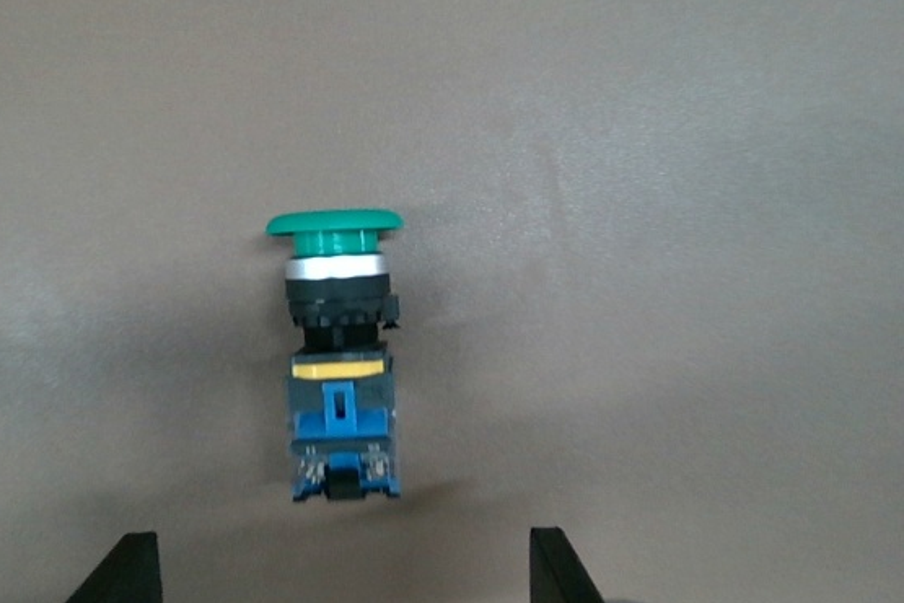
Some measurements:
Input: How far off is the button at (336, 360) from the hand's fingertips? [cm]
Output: 4.7 centimetres, roughly.
